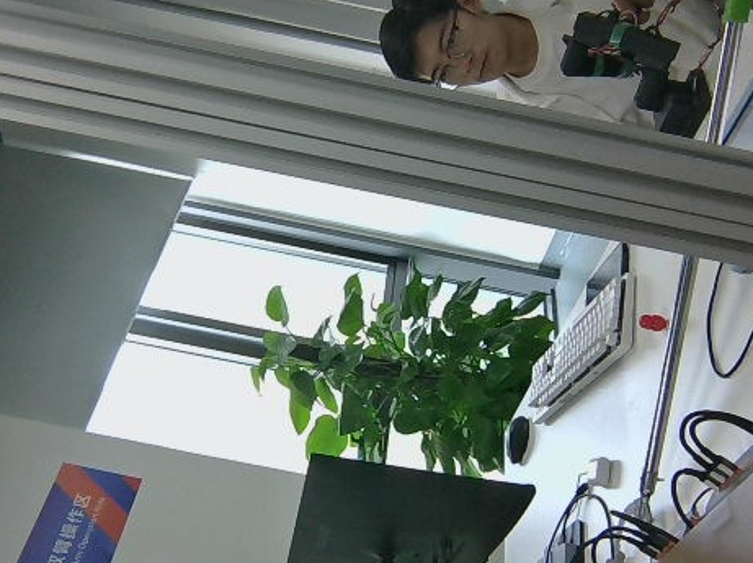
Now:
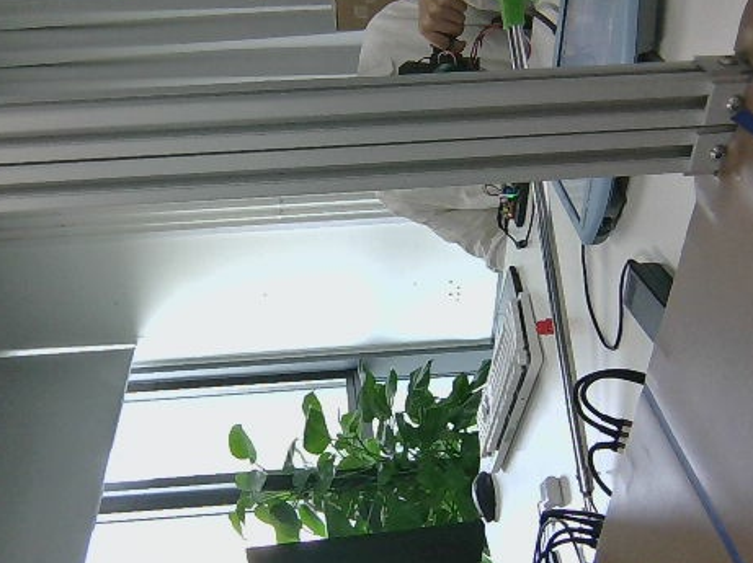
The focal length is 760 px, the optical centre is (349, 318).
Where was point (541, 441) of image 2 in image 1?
[604, 421]
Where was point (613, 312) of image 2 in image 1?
[737, 342]
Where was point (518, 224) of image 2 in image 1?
hidden
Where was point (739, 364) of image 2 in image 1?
out of view
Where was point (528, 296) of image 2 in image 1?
[634, 278]
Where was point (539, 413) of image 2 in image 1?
[608, 393]
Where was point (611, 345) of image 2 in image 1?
[723, 372]
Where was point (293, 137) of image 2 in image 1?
[567, 176]
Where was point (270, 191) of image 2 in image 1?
[520, 216]
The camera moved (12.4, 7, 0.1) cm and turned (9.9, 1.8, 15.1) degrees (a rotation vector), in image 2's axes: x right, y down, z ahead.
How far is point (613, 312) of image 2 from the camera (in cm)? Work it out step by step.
Match in image 1: (737, 342)
Lens distortion: small
Without the rotation = (737, 342) rotated by (-9.9, -1.8, -15.1) degrees = (721, 373)
Shift in x = 721 - 613 = 108 px
Pixels from centre = 721 - 349 = 372 px
Depth = (focal length * move right - pixels from centre * move ahead) / shift = (760 * 12.4 - 372 * 0.1) / 108 = (9424 - 37.2) / 108 = 9386.8 / 108 = 86.9 cm
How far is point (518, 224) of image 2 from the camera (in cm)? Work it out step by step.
Match in image 1: hidden, so can't triangulate
Estimated depth: about 123.0 cm
